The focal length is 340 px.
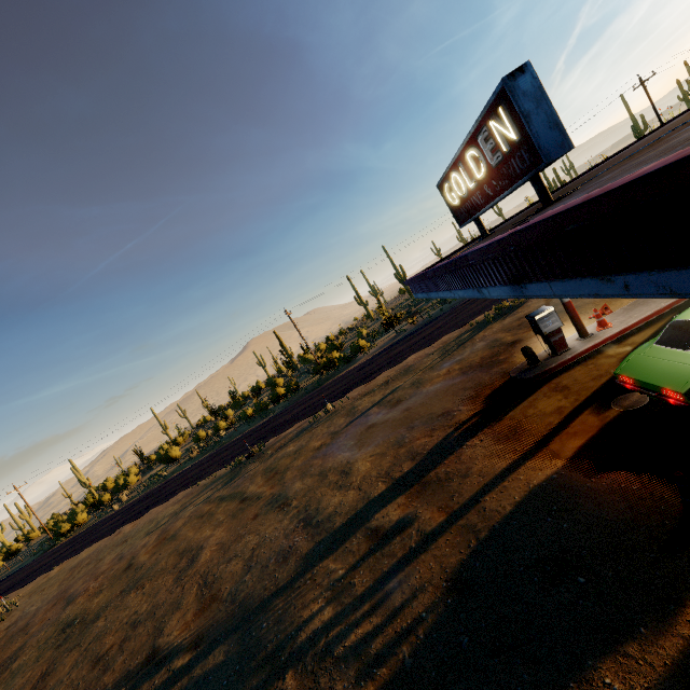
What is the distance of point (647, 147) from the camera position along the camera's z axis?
6.02 m

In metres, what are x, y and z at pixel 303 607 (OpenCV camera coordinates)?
(-0.92, 5.79, 7.61)

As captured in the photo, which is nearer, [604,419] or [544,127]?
[544,127]

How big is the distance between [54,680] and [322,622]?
11406 millimetres

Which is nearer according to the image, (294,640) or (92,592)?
(294,640)

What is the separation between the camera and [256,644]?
745 centimetres

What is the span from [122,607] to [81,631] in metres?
2.12

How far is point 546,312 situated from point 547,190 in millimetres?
5454

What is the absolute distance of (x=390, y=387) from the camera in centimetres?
1900

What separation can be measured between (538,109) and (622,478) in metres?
6.40

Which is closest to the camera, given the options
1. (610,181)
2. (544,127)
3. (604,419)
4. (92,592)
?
(610,181)

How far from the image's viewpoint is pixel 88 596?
16.7m

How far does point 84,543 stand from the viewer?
28.7 m

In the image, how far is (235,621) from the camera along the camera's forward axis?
8.59 m

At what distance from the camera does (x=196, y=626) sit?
9.40 m

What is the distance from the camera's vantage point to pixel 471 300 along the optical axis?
2802 cm

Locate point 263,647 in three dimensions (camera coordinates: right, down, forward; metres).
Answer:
(-1.71, 6.33, 7.23)

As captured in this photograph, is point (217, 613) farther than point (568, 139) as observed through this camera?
Yes

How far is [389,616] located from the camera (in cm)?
621

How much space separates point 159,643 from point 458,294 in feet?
40.6

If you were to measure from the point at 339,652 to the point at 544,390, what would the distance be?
826 cm

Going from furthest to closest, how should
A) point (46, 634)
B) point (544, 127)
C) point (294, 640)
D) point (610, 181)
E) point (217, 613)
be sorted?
point (46, 634) > point (217, 613) > point (294, 640) > point (544, 127) > point (610, 181)

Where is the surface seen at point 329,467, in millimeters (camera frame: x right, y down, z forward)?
(-634, 4960, 13984)
